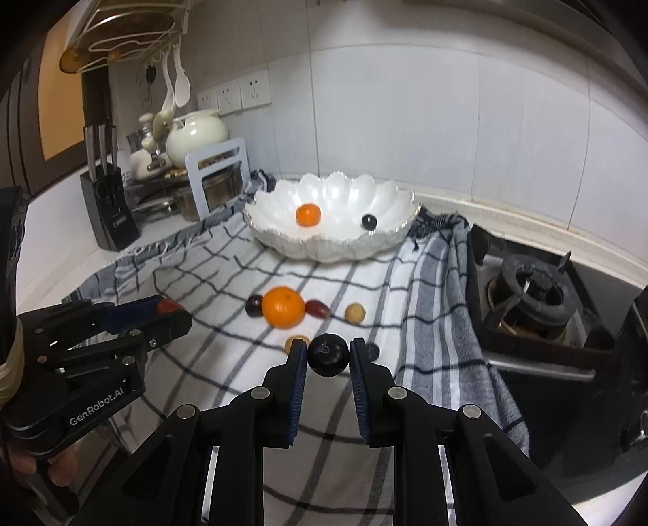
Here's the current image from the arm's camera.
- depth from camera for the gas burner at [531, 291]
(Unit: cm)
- 22.5 centimetres
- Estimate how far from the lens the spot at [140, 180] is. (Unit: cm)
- 49.3 centimetres
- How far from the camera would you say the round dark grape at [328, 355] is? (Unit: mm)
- 115 millimetres
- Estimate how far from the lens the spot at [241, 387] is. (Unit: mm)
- 209 millimetres
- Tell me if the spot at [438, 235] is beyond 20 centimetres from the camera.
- Yep
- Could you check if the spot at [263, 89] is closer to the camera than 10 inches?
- Nope
